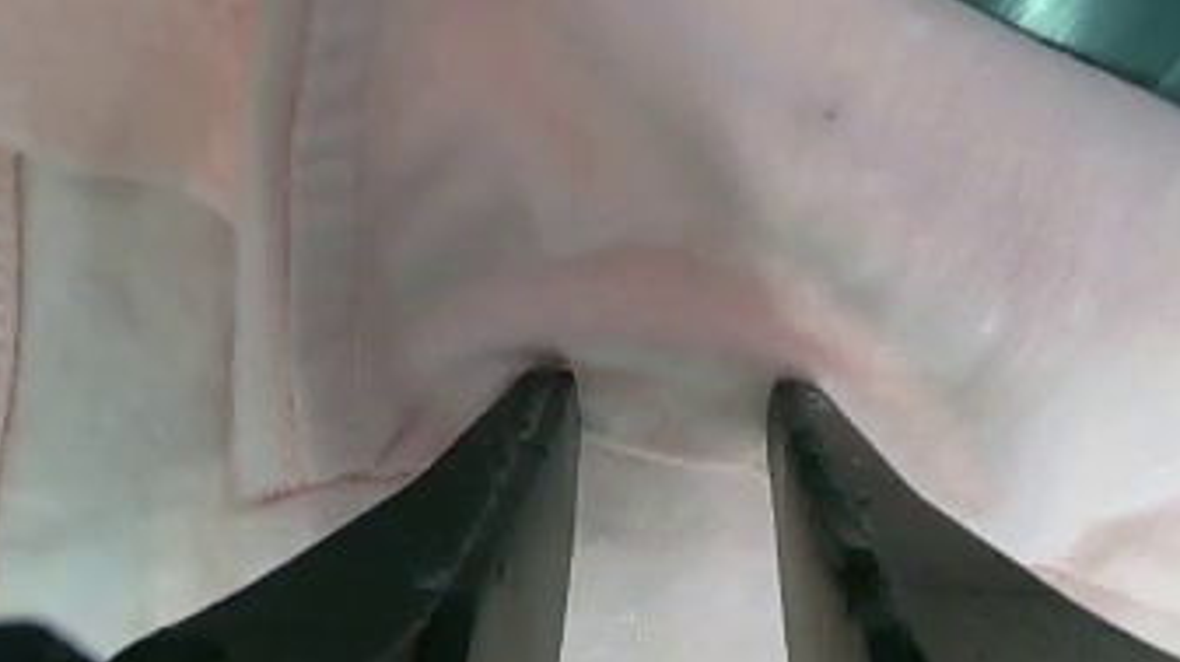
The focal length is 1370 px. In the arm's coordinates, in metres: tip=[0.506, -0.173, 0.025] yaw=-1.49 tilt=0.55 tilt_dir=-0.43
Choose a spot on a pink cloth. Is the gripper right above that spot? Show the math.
Pink cloth: at (236, 89)
Going straight down, the gripper lands at: (665, 400)
Error right in the picture ≈ -0.042 m
Error up in the picture ≈ 0.039 m
Picture right, in the arm's axes = (cos(yaw), sin(yaw)) = (cos(-1.49), sin(-1.49)) = (0.081, -0.997)
Picture up, in the arm's axes = (-sin(yaw), cos(yaw)) = (0.997, 0.081)
Move = error right × picture right + error up × picture up = -0.042 × (0.081, -0.997) + 0.039 × (0.997, 0.081) = (0.035, 0.045) m
Target = tip + move = (0.506, -0.173) + (0.035, 0.045) = (0.541, -0.128) m
Distance to move = √(0.035² + 0.045²) = 0.057 m
Lined up (within 0.02 m)? 0.057 ≥ 0.02, so no
